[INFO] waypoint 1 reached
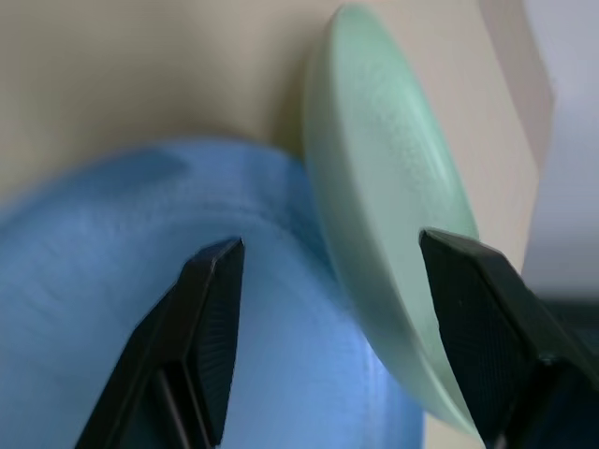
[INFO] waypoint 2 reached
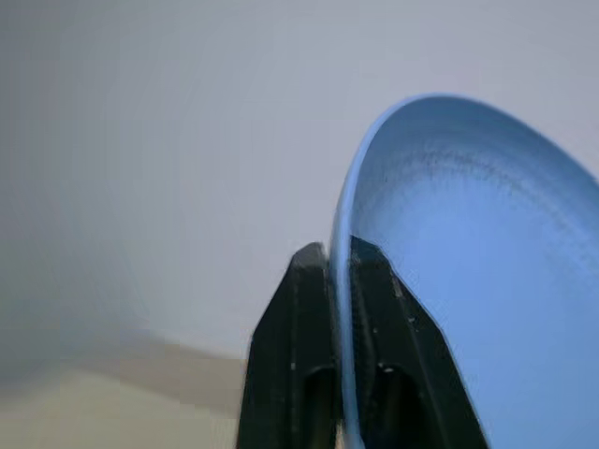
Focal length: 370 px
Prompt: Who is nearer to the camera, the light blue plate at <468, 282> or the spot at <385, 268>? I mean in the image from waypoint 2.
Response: spot at <385, 268>

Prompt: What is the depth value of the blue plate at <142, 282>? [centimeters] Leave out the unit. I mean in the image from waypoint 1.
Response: 11.7

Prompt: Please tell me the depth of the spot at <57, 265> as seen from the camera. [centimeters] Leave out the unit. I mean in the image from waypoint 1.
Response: 10.1

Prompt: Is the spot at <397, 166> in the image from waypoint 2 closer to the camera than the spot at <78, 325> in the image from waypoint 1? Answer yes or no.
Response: no

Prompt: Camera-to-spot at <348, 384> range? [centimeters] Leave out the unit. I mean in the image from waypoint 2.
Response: 6.7

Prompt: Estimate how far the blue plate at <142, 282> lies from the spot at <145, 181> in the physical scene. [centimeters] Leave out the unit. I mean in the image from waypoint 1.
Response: 3.2

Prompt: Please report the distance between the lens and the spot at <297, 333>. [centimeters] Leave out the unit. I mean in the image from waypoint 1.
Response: 16.0

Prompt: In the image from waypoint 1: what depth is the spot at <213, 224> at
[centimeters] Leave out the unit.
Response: 13.7

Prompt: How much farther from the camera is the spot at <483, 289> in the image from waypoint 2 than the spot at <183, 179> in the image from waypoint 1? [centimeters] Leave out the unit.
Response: 2.8

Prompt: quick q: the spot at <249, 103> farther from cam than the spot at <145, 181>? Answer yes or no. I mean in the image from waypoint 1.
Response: yes

